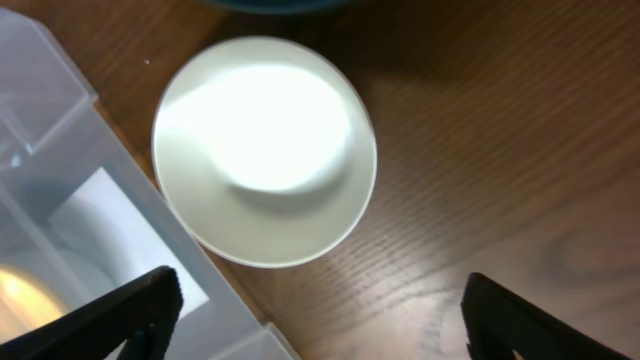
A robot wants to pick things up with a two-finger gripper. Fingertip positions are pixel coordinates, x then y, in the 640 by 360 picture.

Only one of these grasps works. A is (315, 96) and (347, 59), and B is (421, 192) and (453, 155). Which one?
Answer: A

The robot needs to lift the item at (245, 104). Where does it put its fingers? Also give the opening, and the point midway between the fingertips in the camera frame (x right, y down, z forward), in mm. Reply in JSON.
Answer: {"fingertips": [[189, 36], [255, 139]], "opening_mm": 73, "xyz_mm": [-57, -55, 197]}

